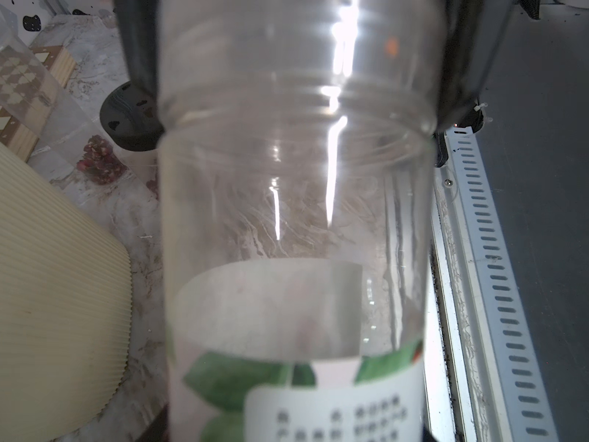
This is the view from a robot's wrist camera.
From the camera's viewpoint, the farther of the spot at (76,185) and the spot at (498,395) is the spot at (76,185).
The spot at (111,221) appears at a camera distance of 0.323 m.
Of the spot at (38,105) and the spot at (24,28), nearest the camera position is the spot at (38,105).
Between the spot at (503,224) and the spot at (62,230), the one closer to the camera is the spot at (62,230).
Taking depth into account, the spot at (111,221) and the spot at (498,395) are 0.471 m apart.
